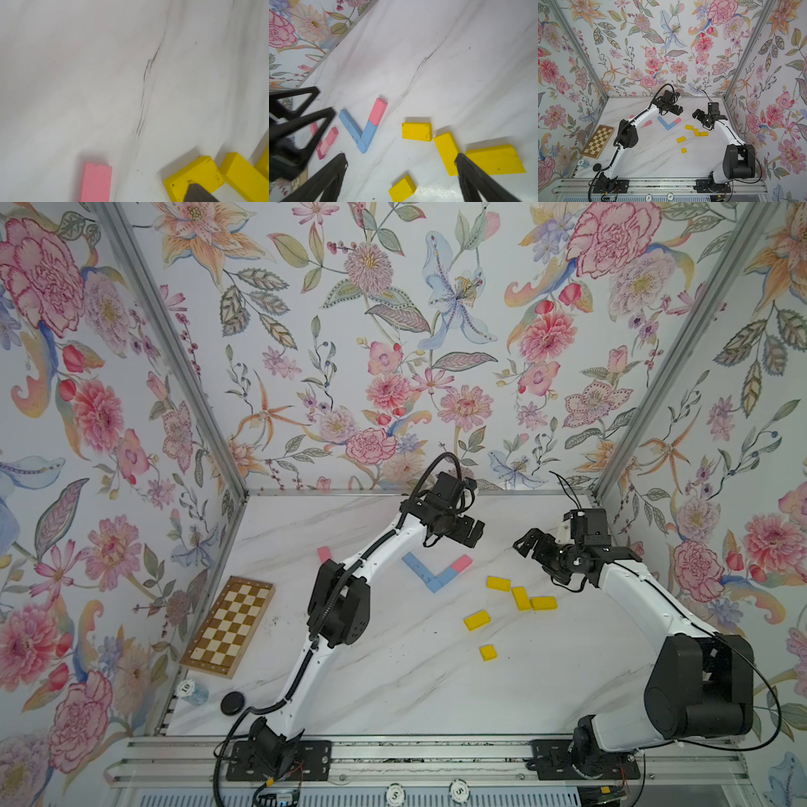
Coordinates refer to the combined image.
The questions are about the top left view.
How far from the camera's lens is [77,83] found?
23.3cm

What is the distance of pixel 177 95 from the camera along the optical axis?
0.902 feet

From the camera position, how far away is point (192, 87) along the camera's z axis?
0.285 metres

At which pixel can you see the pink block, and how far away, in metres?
(94, 200), 0.201 metres

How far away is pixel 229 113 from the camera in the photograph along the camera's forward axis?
29.5 cm

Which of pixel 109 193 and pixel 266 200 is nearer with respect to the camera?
pixel 109 193

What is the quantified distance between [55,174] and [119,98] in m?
0.107

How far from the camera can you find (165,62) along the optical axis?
0.281m

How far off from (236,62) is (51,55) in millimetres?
257

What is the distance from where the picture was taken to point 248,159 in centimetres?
28.8

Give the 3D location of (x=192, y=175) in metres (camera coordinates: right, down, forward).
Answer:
(0.058, 0.074, 0.242)

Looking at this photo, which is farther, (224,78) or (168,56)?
(224,78)

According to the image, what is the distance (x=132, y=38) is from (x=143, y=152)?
0.449ft

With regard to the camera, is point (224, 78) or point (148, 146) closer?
point (148, 146)

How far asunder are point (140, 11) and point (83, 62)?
0.366 ft

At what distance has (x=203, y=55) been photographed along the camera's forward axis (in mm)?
303

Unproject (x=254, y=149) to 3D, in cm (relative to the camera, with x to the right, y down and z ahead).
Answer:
(14.4, 5.4, 29.5)

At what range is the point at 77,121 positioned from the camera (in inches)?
8.80
